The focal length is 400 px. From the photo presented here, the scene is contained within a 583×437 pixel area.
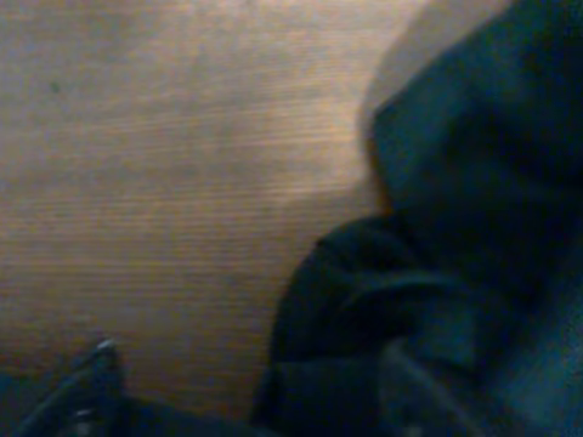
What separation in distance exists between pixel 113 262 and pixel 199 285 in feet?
0.123

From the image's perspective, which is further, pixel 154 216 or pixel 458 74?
pixel 154 216

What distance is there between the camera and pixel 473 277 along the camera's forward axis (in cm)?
11.6

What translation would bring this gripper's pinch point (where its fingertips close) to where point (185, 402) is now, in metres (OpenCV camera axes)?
(-0.030, 0.036, 0.053)

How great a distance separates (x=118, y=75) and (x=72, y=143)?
1.40 inches

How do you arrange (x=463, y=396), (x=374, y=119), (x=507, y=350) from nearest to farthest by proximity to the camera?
1. (x=463, y=396)
2. (x=507, y=350)
3. (x=374, y=119)

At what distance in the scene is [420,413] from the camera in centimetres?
8.1

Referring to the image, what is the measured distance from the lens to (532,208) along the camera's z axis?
0.119 meters

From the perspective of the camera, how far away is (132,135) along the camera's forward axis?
160 mm

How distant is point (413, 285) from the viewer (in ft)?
0.362

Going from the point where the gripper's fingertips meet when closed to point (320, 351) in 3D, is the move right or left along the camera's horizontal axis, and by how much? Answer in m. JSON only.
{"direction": "right", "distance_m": 0.019}

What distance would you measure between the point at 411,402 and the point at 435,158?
78 millimetres

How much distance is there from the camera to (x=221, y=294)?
15.1 cm

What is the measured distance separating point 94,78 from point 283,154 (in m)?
0.091

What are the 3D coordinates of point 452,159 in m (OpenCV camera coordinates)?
(0.050, -0.019, 0.131)

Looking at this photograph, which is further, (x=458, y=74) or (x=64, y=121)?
(x=64, y=121)

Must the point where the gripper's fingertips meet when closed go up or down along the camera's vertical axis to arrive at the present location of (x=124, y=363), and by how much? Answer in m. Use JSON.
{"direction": "down", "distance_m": 0.023}

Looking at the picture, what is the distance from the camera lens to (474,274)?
11.7 cm

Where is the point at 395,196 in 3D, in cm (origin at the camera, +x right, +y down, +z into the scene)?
(3.5, -0.8, 13.7)

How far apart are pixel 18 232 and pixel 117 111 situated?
67 mm

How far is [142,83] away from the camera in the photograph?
0.533 feet

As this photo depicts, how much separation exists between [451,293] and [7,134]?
0.185 meters

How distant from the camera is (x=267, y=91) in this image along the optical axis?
0.160m

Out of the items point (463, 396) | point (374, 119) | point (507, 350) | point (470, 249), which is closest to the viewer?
point (463, 396)

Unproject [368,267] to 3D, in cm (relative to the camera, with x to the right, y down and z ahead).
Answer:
(2.3, 1.5, 12.2)

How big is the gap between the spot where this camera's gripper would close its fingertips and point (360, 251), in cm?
5.2
